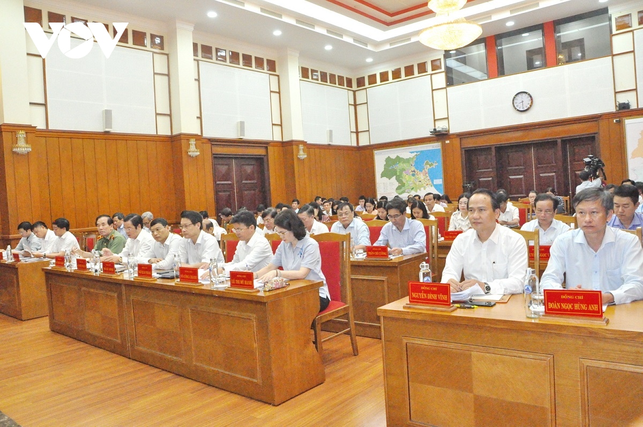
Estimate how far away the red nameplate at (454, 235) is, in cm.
490.2
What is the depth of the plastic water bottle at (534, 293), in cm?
202.1
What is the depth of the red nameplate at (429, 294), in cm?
223.2
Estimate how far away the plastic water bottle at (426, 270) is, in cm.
243.0
